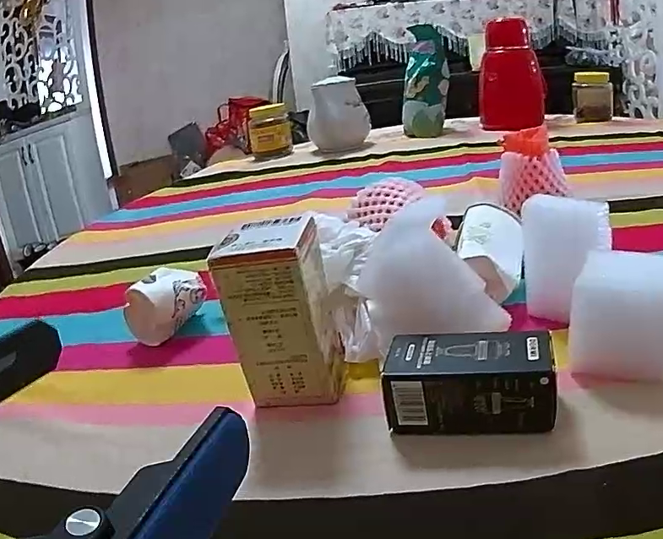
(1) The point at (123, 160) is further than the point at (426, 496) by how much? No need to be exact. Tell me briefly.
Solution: Roughly 405 centimetres farther from the camera.
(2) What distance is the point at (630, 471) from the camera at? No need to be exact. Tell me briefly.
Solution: 19 centimetres from the camera.
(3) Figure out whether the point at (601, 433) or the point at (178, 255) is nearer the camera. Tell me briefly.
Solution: Should be the point at (601, 433).
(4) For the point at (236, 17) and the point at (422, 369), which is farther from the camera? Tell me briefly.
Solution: Farther: the point at (236, 17)
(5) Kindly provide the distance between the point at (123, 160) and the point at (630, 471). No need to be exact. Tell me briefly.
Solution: Approximately 465 centimetres.
